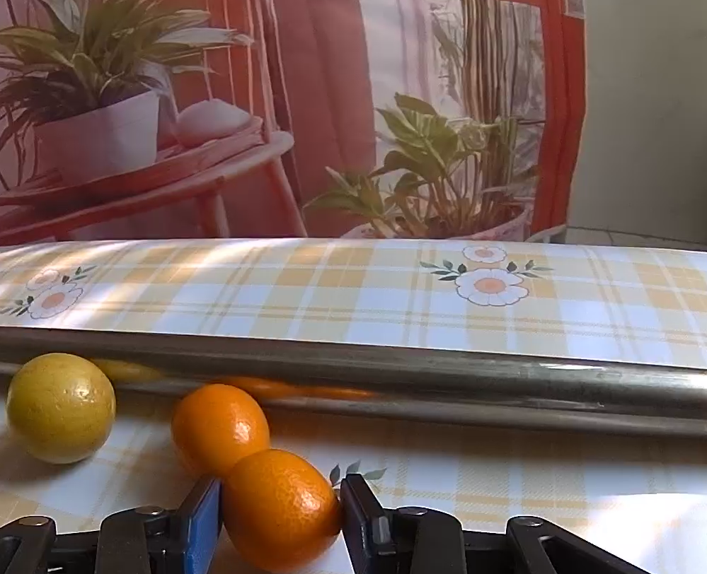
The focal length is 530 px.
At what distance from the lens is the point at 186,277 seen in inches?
12.43

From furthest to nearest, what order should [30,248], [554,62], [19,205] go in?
1. [554,62]
2. [19,205]
3. [30,248]

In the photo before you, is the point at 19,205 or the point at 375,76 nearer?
the point at 19,205

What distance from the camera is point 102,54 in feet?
1.587

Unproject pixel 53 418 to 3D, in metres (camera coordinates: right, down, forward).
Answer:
(-0.116, 0.049, 0.177)

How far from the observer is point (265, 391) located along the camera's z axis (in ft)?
0.648

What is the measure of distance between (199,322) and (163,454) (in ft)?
0.297

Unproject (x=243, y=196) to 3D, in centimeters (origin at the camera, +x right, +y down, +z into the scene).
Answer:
(-13.4, -11.4, 64.0)

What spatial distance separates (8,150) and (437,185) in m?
0.567

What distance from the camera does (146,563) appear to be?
0.231 feet

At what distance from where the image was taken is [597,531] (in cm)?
15.5

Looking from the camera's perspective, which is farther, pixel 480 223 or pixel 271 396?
pixel 480 223

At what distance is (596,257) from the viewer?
303 mm

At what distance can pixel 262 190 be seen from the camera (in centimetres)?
65.3

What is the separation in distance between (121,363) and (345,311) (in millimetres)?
115

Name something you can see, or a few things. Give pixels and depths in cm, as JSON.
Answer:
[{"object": "orange", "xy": [282, 508], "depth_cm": 12.3}, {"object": "checked tablecloth", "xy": [625, 307], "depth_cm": 25.8}]

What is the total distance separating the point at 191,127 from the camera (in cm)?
57.1

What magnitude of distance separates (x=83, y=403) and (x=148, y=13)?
47.0 centimetres
